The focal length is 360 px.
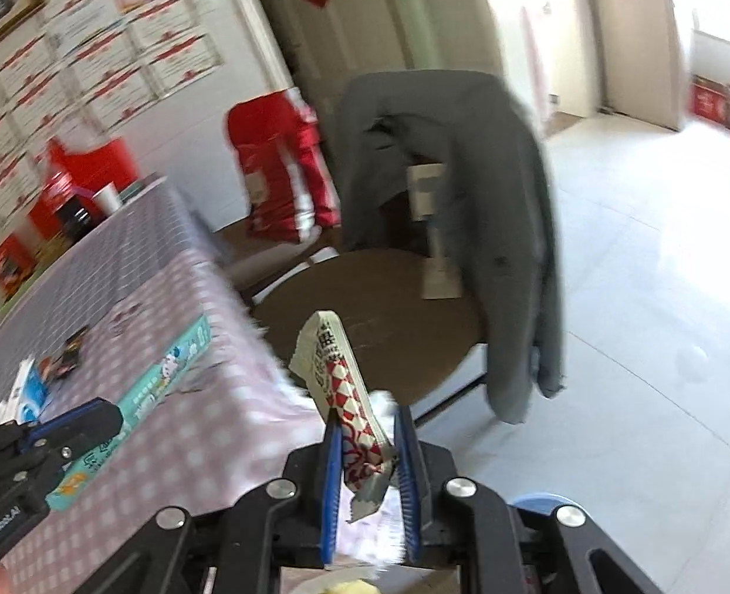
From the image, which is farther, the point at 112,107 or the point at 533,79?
the point at 533,79

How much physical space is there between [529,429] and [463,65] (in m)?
1.795

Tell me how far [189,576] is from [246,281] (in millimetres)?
911

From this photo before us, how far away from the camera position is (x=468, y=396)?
0.938 meters

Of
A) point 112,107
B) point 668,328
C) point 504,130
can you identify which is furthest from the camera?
point 112,107

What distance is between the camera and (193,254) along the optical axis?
1.351 ft

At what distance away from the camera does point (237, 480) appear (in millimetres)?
182

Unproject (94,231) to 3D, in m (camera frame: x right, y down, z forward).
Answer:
(-0.775, -0.207, 0.814)

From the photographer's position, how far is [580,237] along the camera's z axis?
127.3 cm

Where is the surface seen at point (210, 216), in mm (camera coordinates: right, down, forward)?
(-654, -352, 1416)

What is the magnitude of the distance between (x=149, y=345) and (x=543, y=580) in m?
0.347

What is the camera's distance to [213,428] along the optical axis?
0.678 ft

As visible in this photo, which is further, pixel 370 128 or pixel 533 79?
pixel 533 79

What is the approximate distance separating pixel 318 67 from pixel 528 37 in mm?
1361

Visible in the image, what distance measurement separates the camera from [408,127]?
0.586 m

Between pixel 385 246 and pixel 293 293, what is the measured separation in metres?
0.254

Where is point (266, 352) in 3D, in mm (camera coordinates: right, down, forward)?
(-103, 58, 367)

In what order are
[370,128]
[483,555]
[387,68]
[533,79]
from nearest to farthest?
[483,555]
[370,128]
[533,79]
[387,68]

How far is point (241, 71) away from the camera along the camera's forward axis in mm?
1213

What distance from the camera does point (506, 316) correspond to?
0.526 metres

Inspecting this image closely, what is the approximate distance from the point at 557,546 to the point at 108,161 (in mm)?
1339

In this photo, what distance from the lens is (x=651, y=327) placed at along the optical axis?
2.921 feet

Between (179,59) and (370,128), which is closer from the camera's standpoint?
(370,128)
